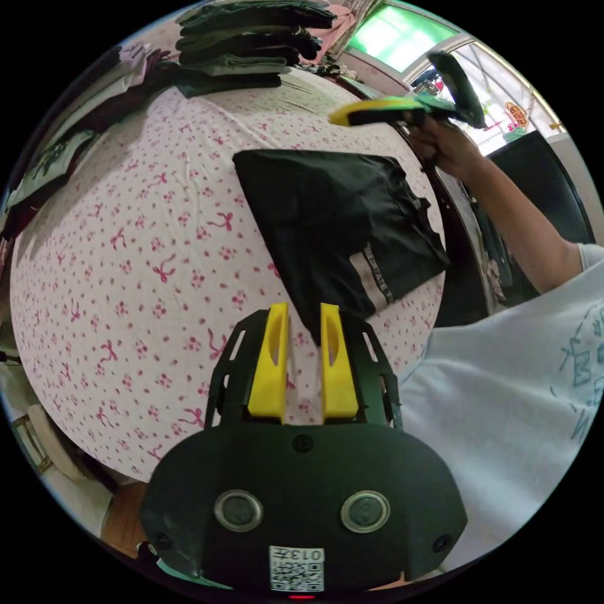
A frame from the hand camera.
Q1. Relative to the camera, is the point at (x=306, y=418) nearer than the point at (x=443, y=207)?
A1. yes

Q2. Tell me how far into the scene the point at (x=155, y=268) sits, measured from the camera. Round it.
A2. ~15cm

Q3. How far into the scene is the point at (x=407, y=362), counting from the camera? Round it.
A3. ~27cm

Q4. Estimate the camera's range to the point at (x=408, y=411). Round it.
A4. ~22cm

